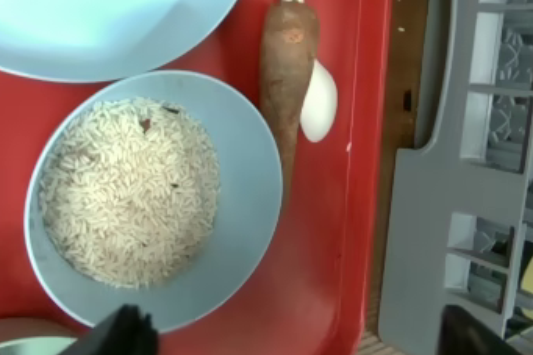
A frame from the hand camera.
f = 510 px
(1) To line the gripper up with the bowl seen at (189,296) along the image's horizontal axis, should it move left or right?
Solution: left
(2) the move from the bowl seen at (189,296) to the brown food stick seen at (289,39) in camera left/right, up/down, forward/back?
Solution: 0.049 m to the right, 0.130 m up, 0.016 m forward
